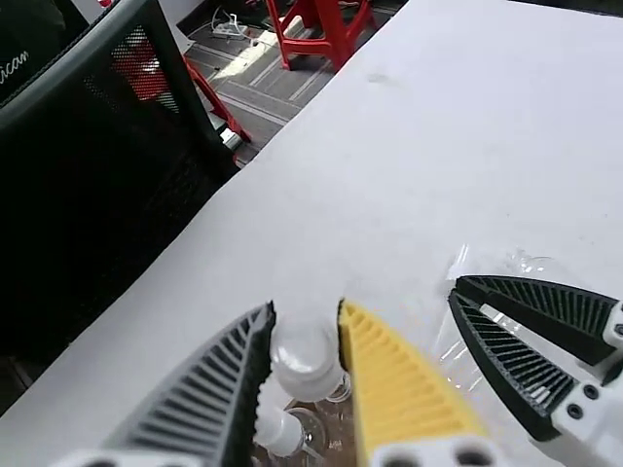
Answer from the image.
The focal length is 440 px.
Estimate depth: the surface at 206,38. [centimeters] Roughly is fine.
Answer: About 241 centimeters.
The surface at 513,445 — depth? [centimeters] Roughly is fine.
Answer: About 33 centimeters.
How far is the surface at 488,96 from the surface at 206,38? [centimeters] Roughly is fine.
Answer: About 222 centimeters.
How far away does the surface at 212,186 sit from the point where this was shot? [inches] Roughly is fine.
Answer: About 28 inches.
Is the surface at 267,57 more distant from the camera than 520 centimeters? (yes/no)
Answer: No.
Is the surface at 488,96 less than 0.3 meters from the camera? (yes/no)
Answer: No.
